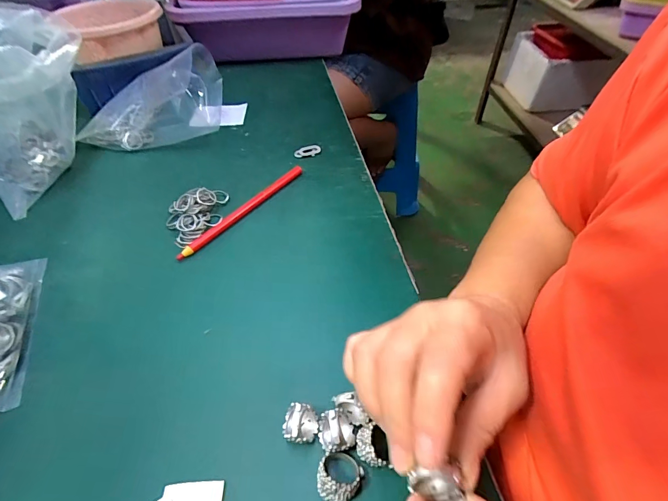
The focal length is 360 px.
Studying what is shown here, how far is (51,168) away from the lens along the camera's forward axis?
0.424 meters

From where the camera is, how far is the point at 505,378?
0.622 ft

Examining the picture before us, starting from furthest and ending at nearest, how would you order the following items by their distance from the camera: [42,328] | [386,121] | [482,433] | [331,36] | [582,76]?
[582,76]
[386,121]
[331,36]
[42,328]
[482,433]

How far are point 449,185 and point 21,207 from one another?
1322mm

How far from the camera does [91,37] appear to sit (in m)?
0.457

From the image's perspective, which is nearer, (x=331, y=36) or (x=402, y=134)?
(x=331, y=36)

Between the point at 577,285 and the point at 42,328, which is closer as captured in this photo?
the point at 577,285

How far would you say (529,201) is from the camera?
0.998ft

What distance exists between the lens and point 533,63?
4.589 ft

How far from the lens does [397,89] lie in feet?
3.200

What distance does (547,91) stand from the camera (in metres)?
1.277

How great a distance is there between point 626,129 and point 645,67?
0.098ft

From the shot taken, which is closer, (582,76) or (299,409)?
(299,409)

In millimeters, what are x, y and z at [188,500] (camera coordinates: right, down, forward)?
(-87, 150, 214)

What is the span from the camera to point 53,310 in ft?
1.013

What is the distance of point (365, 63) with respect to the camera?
0.876 meters

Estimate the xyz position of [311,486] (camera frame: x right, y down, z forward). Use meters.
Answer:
(-0.014, 0.147, 0.223)

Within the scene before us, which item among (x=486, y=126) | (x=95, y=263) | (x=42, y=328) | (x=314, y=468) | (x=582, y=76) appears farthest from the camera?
(x=486, y=126)

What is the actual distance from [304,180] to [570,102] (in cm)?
138.3

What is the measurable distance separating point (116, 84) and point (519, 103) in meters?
1.575

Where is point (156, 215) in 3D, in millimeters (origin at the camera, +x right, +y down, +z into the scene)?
(-192, -38, 387)

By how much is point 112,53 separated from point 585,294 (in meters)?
0.590
